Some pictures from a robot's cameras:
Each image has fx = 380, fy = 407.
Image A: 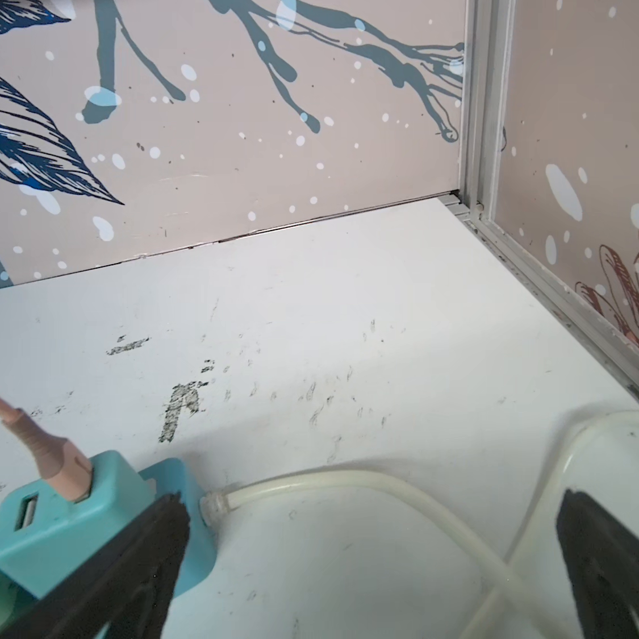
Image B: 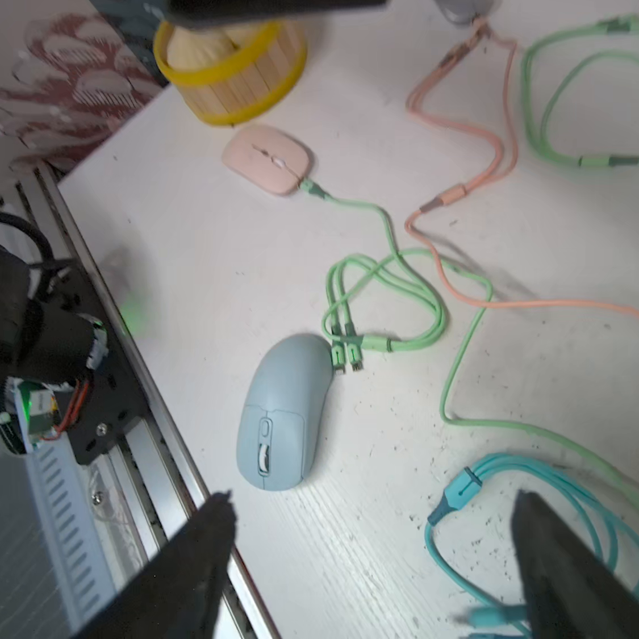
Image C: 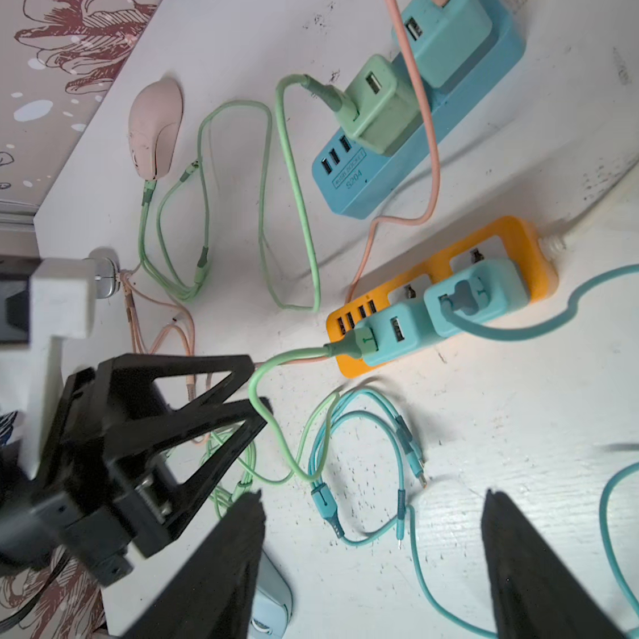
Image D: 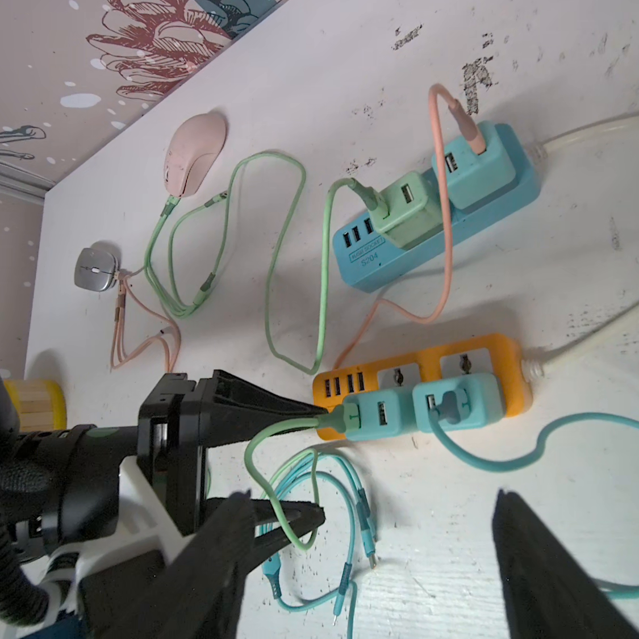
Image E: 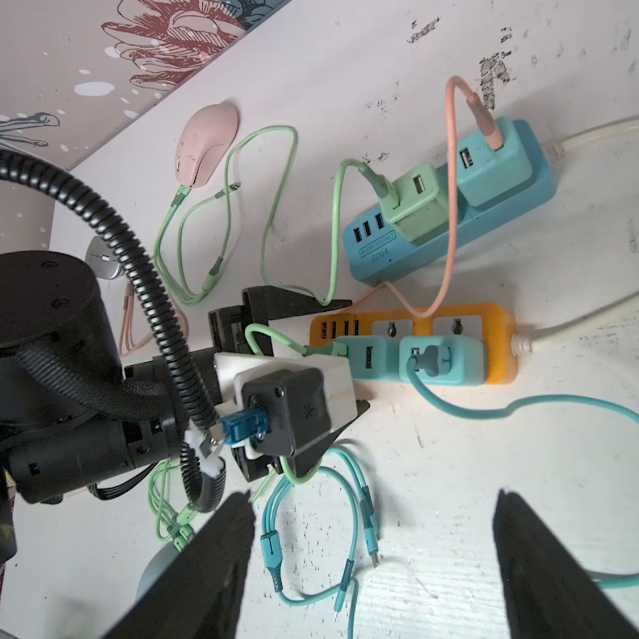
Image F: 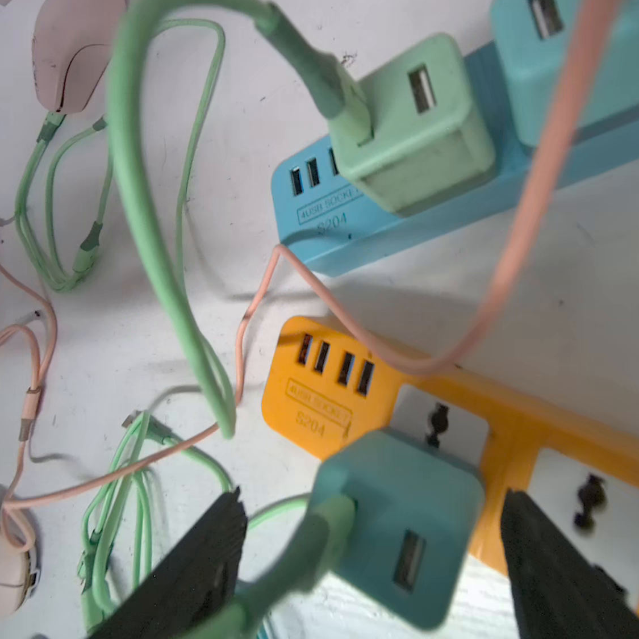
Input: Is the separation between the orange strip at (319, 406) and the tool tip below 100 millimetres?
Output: Yes
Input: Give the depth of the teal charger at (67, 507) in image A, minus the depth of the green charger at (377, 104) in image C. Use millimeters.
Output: -72 millimetres
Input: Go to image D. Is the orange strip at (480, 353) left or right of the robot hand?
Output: Right
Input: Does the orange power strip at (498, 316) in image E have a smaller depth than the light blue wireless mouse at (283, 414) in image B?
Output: Yes
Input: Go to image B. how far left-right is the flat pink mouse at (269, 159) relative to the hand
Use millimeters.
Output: Left: 110 millimetres
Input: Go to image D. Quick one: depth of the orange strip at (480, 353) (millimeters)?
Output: 246 millimetres
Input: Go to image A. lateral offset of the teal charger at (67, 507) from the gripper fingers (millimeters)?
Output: Left: 110 millimetres
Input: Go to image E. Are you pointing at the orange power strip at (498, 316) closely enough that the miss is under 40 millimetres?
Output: No
